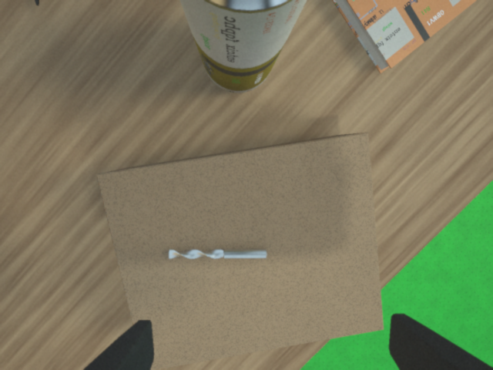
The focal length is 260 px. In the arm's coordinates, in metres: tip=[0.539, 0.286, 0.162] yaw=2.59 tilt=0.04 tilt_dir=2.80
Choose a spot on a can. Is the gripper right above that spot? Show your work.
Can: pixel (240, 38)
Going straight down, the gripper lands at: (256, 258)
Gap right in the picture ~ -0.009 m
Gap up in the picture ~ 0.113 m
Picture right, in the arm's axes = (cos(yaw), sin(yaw)) = (cos(2.59), sin(2.59)) = (-0.852, 0.524)
Picture up, in the arm's axes = (-sin(yaw), cos(yaw)) = (-0.524, -0.852)
Move = gap right * picture right + gap up * picture up = -0.009 * (-0.852, 0.524) + 0.113 * (-0.524, -0.852) = (-0.052, -0.101) m
Target = tip + move = (0.539, 0.286) + (-0.052, -0.101) = (0.487, 0.185) m
Distance to move = sqrt((-0.052)**2 + (-0.101)**2) = 0.114 m
Lined up (within 0.02 m)? 0.114 >= 0.02, so no
